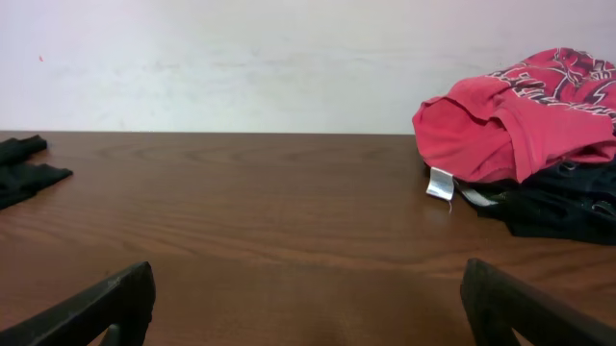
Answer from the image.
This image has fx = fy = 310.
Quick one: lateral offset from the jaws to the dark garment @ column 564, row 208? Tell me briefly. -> 26.4 cm to the right, approximately.
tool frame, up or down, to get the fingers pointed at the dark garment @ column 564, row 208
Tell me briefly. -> The gripper should go down.
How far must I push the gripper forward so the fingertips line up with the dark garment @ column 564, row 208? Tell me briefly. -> 20.3 cm.
